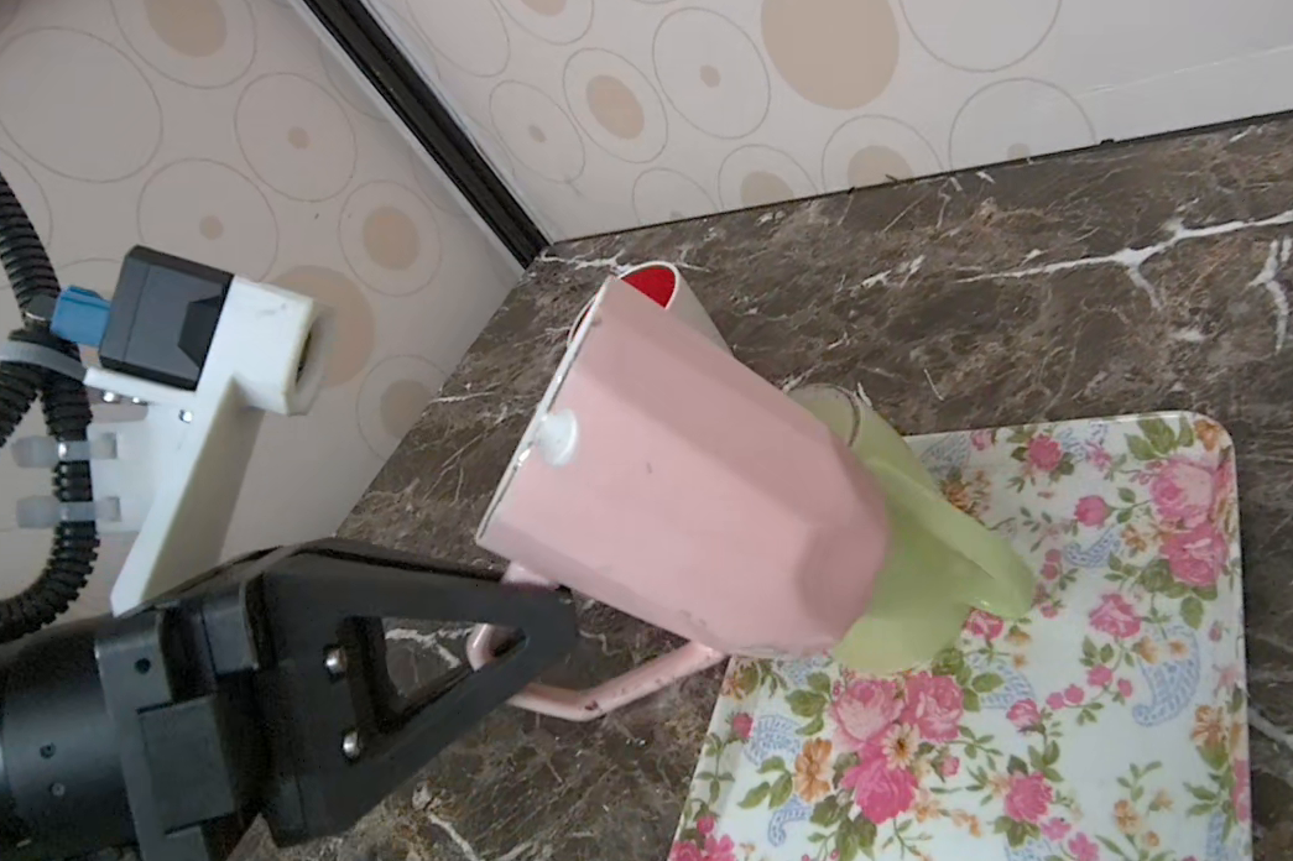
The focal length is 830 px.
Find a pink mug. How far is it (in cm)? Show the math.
Position in the image: (683, 499)
Opposite edges: (509, 462), (849, 627)
Apparent span = sqrt((849 - 509)**2 + (627 - 462)**2) = 378 px
Real span ~ 10.9 cm
Distance from the camera = focal length * real span / apparent span = 830 * 10.9 / 378 = 23.9 cm
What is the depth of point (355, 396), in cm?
79.8
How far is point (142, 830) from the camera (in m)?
0.185
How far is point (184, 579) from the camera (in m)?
0.223
